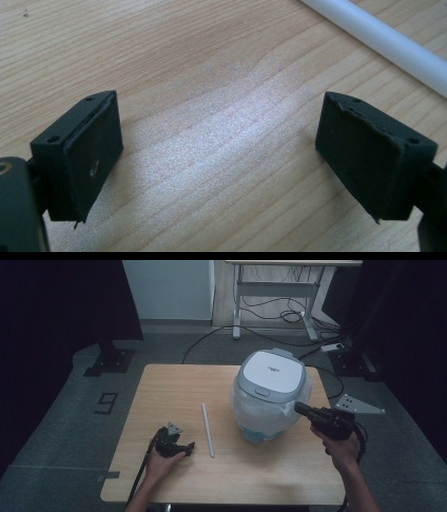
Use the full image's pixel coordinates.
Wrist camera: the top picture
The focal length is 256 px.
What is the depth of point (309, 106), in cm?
11.0
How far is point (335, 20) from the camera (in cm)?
12.9
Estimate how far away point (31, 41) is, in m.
0.123
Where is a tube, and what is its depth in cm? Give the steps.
Location: (365, 25)
Endpoints: (354, 35), (368, 14)
Span in pixels = sqrt((368 - 354)**2 + (35 - 14)**2) = 25 px
True span ~ 1.2 cm
Distance = focal length * true span / span in pixels = 256 * 1.2 / 25 = 12.3 cm
